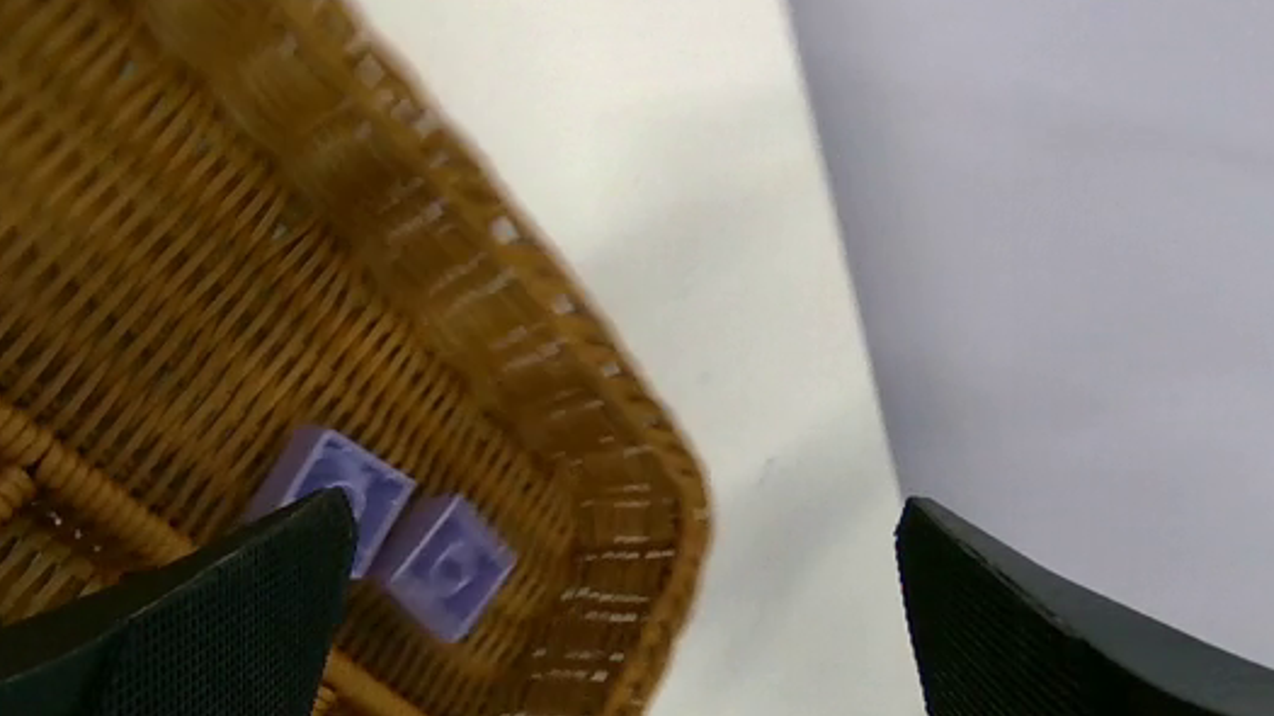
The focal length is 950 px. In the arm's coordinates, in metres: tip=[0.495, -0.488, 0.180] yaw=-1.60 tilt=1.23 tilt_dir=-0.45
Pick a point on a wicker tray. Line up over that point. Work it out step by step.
Wicker tray: pixel (190, 231)
Spot straight below the gripper: (188, 516)
Error right in the picture ≈ -0.008 m
Error up in the picture ≈ 0.076 m
Picture right, in the arm's axes = (cos(yaw), sin(yaw)) = (cos(-1.60), sin(-1.60)) = (-0.029, -1.000)
Picture up, in the arm's axes = (-sin(yaw), cos(yaw)) = (1.000, -0.029)
Move = error right · picture right + error up · picture up = -0.008 · (-0.029, -1.000) + 0.076 · (1.000, -0.029) = (0.076, 0.006) m
Goal = tip + move = (0.495, -0.488) + (0.076, 0.006) = (0.571, -0.482) m
Length of the move = √(0.076² + 0.006²) = 0.076 m
Lined up to begin with (within 0.02 m)? 0.076 ≥ 0.02, so no
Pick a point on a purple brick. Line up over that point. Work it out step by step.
Purple brick: pixel (445, 561)
Spot straight below the gripper: (188, 516)
Error right in the picture ≈ 0.068 m
Error up in the picture ≈ -0.011 m
Picture right, in the arm's axes = (cos(yaw), sin(yaw)) = (cos(-1.60), sin(-1.60)) = (-0.029, -1.000)
Picture up, in the arm's axes = (-sin(yaw), cos(yaw)) = (1.000, -0.029)
Move = error right · picture right + error up · picture up = 0.068 · (-0.029, -1.000) + (-0.011) · (1.000, -0.029) = (-0.013, -0.068) m
Goal = tip + move = (0.495, -0.488) + (-0.013, -0.068) = (0.482, -0.556) m
Length of the move = √((-0.013)² + (-0.068)²) = 0.069 m
Lined up to begin with (within 0.02 m)? 0.069 ≥ 0.02, so no
